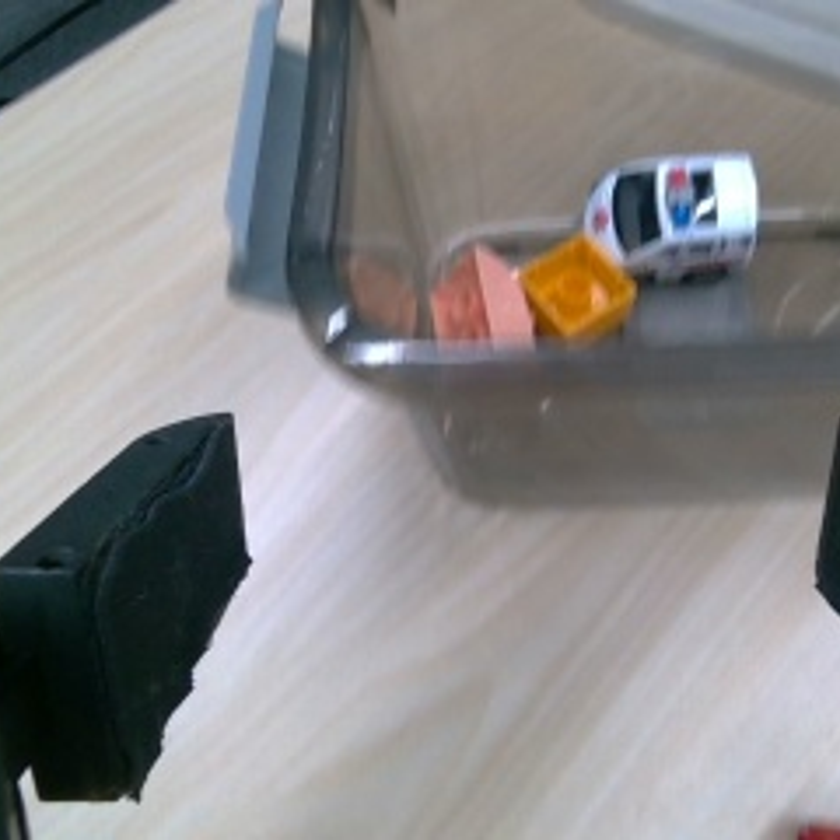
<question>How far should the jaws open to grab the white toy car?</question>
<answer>about 2.4 inches</answer>
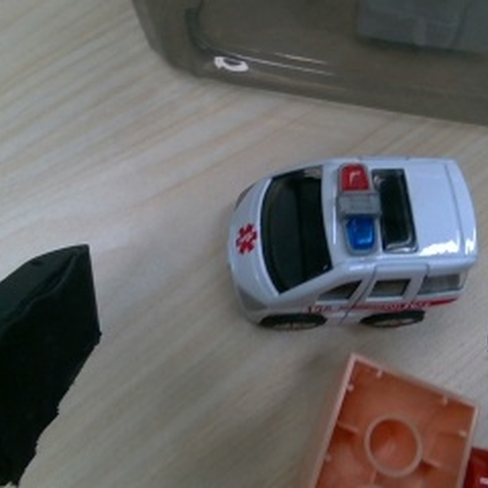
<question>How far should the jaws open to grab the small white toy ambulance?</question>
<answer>about 2.4 inches</answer>
